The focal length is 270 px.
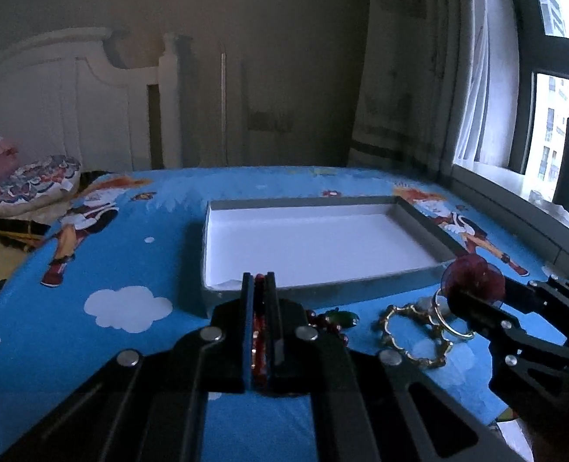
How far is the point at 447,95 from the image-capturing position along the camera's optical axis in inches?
20.50

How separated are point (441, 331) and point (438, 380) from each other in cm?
5.2

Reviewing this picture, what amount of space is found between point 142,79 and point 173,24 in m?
0.250

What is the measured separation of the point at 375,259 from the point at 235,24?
977 mm

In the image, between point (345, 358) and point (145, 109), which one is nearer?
point (345, 358)

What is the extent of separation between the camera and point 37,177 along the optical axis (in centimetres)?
51.1

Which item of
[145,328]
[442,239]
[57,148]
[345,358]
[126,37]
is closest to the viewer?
[345,358]

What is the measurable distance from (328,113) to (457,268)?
99.9cm

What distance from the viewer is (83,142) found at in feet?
2.672

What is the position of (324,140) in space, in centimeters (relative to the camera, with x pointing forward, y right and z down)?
(106.9, 17.3, -37.4)

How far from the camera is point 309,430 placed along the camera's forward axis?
135 millimetres

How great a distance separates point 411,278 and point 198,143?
3.071ft

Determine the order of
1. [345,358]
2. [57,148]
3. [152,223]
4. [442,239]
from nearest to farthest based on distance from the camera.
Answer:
[345,358] → [442,239] → [152,223] → [57,148]

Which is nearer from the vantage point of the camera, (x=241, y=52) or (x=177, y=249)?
(x=177, y=249)

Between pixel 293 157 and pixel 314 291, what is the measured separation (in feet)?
3.052

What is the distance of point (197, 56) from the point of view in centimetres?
81.0

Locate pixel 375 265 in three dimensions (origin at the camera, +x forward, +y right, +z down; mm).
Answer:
(292, 103, 40)

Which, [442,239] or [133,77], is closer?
[442,239]

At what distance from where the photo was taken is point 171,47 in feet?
2.373

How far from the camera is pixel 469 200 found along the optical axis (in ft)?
1.728

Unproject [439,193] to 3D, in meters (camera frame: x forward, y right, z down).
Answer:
(0.545, 0.362, -0.080)

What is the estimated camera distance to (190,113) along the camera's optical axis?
0.905m

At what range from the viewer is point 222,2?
720 mm
